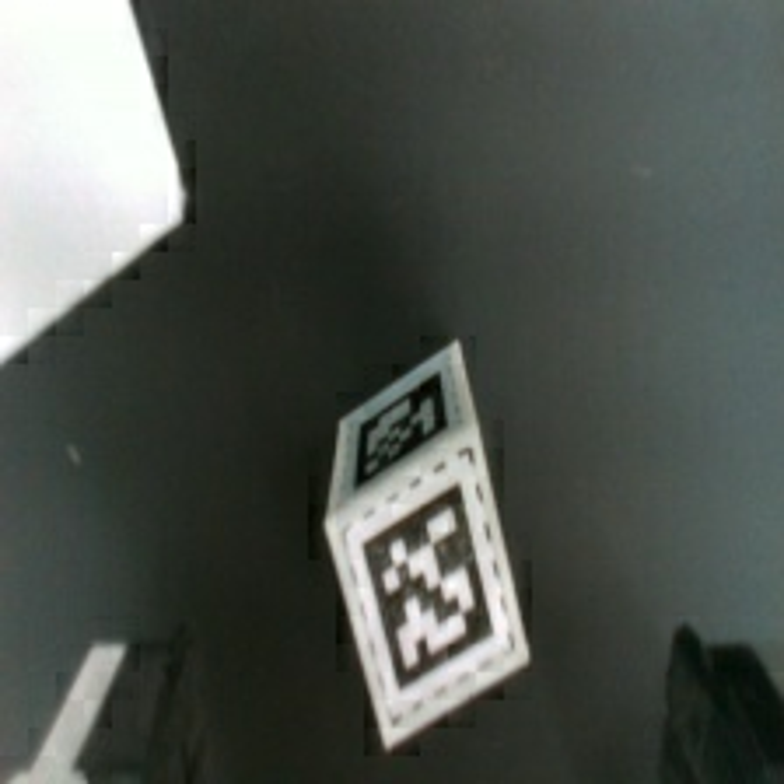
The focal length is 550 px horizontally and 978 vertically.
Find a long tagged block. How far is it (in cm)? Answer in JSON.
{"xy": [411, 523], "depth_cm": 10.4}
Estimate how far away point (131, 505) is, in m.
0.136
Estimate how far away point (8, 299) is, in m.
0.126
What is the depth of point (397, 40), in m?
0.118
